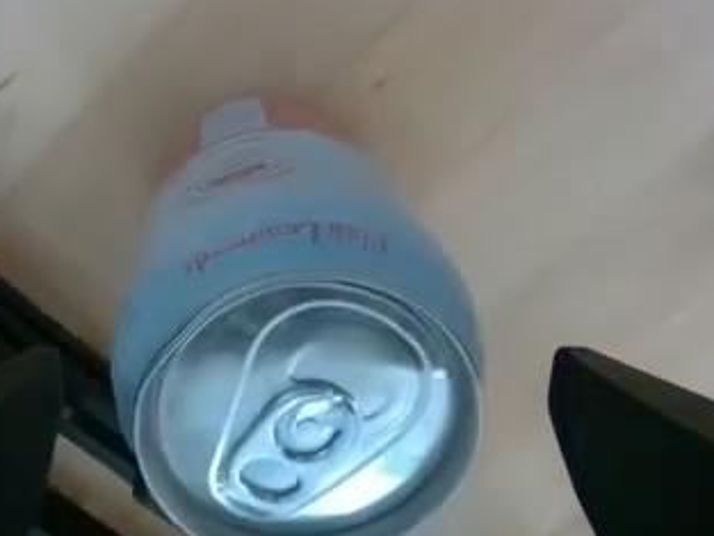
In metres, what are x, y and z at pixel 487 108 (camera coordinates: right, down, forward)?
(0.038, -0.048, 0.230)

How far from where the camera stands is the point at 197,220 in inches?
4.96

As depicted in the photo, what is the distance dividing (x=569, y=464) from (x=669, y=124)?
0.166m

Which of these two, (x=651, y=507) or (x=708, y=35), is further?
(x=708, y=35)

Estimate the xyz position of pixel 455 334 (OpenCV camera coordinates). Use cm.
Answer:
(1.4, 1.0, 11.4)

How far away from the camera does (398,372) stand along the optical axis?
0.376 ft

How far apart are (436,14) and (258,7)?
5.1cm

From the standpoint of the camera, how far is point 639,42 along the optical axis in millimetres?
230

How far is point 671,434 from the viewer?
3.41 inches

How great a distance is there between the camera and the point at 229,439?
11.3cm

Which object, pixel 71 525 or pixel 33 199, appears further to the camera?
pixel 71 525

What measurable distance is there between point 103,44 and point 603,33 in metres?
0.145

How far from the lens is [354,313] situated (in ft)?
0.359

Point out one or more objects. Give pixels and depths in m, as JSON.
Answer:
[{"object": "pale pink can", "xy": [297, 391], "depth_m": 0.112}]

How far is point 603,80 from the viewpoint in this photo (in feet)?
0.766

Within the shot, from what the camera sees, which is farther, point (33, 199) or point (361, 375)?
point (33, 199)

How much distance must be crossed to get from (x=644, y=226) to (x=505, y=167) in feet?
0.173

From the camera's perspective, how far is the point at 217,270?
109mm
